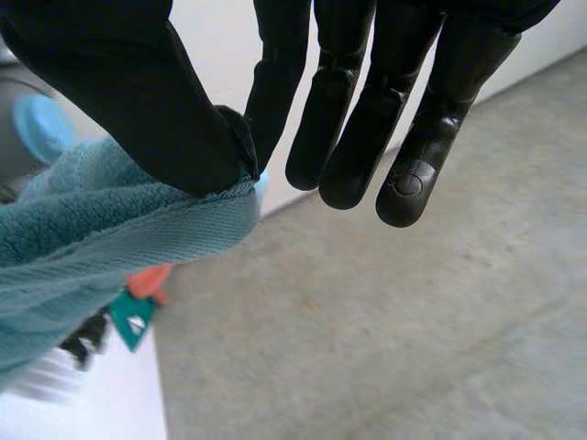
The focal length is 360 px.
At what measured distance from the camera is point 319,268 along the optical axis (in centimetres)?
91.3

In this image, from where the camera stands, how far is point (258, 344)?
842mm

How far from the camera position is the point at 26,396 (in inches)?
19.91

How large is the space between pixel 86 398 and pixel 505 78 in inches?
49.70

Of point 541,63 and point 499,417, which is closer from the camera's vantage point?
point 499,417

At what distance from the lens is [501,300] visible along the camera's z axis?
73.8 centimetres

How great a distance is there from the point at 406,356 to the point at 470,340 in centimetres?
12.7

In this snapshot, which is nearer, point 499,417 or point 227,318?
point 499,417

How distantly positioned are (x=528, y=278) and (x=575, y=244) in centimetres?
12.9

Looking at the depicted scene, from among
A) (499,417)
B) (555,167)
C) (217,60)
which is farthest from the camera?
(555,167)

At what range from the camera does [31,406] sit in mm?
505

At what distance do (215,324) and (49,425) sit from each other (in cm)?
42.2

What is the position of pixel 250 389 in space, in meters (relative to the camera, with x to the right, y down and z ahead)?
(-0.086, 0.377, 0.787)

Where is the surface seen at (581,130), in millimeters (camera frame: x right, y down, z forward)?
(745, -221, 914)

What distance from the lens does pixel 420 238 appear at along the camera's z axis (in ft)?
2.868

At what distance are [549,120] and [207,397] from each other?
1116mm

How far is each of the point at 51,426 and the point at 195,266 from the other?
1.801 ft

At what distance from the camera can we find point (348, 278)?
87.1cm

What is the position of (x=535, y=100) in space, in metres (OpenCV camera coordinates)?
(0.696, -0.332, 1.017)

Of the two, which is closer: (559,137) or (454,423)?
(454,423)

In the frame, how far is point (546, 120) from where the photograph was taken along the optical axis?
0.966 meters

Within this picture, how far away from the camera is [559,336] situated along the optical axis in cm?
67.0

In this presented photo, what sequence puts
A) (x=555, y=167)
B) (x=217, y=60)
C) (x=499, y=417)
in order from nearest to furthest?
1. (x=499, y=417)
2. (x=217, y=60)
3. (x=555, y=167)
